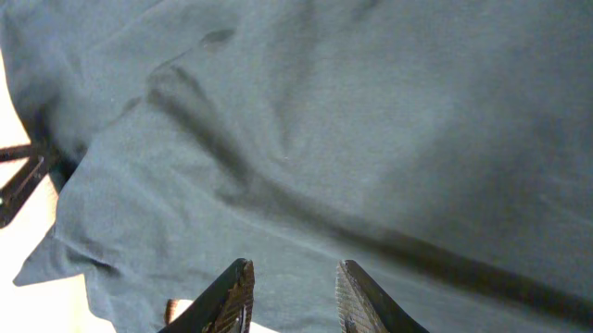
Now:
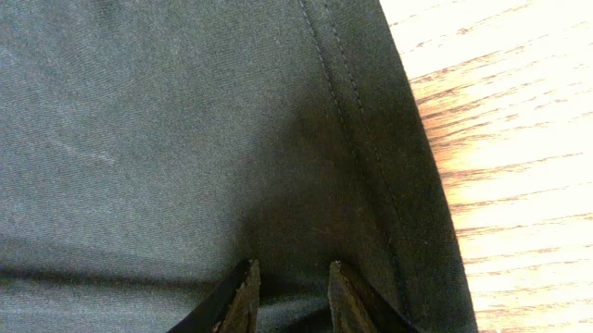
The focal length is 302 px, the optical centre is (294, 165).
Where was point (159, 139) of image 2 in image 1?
[306, 155]
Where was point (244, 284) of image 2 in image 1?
on the gripper
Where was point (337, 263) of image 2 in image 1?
on the gripper
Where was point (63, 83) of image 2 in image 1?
[268, 126]
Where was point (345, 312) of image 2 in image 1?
on the gripper
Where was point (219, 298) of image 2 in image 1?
on the gripper
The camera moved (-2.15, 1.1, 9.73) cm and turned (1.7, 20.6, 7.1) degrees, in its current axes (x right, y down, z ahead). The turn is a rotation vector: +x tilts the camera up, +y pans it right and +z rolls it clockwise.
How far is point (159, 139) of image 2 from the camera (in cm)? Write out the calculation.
Same point in image 1: (306, 155)
Lens distortion: small
With the camera's turn undone = (306, 155) rotated by (-1.7, -20.6, -7.1) degrees = (193, 169)
Shift in x = 193 - 159 = 34 px
Pixels from centre = 193 - 294 = -101 px
Depth = (focal length × move right - pixels from centre × move ahead) / shift = (302 × (-2.15) - (-101) × 9.73) / 34 = (-649.3 - (-982.73)) / 34 = 333.43 / 34 = 9.8 cm
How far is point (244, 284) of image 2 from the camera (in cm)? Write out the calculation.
Same point in image 1: it moves with the camera, so can't triangulate
Depth ≈ 7.3 cm
